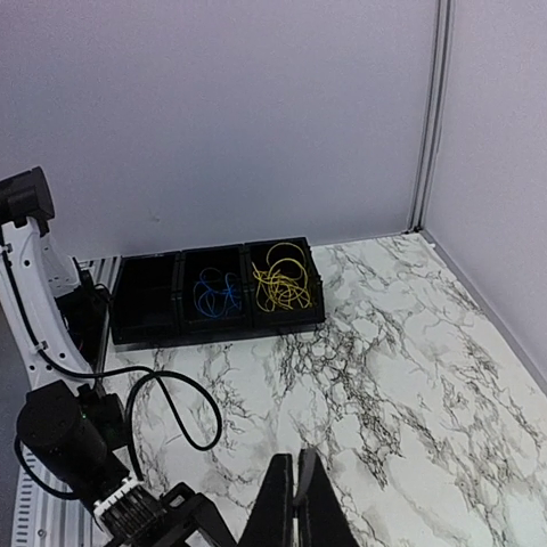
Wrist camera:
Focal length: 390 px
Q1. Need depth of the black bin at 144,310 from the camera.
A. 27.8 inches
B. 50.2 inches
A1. A. 27.8 inches

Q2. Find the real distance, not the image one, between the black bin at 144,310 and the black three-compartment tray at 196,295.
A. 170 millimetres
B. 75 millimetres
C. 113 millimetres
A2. C. 113 millimetres

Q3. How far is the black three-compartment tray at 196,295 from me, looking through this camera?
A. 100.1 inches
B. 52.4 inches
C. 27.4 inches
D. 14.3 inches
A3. C. 27.4 inches

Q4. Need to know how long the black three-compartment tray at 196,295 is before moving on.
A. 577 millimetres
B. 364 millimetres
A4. B. 364 millimetres

